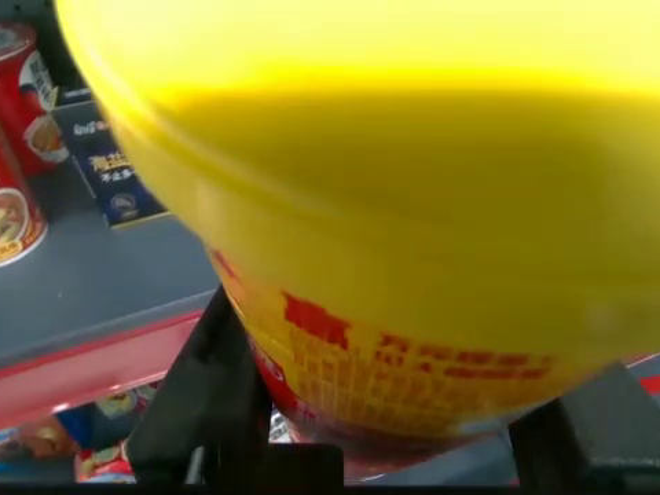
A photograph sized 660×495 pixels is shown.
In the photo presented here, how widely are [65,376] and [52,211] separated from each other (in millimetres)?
154

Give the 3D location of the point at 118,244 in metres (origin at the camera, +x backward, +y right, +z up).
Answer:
(-0.344, -0.158, 0.002)

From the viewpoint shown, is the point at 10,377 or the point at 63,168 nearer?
the point at 10,377

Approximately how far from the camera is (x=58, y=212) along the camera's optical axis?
0.37 metres

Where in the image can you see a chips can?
(455, 206)

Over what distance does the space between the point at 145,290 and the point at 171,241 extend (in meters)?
0.05

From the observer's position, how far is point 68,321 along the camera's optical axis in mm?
296

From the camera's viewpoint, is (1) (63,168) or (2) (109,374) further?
(1) (63,168)

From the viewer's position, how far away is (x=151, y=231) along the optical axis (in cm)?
35.4

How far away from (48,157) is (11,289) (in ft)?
0.47

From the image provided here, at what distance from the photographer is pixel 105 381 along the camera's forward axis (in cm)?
29.0

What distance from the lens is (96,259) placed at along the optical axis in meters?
0.33

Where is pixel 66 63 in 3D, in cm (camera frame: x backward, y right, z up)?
(-43.5, -24.9, 17.4)

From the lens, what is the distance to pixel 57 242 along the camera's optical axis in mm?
346

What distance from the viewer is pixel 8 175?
31.0 centimetres

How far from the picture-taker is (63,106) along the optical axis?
0.956ft

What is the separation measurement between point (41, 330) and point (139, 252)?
8.1cm
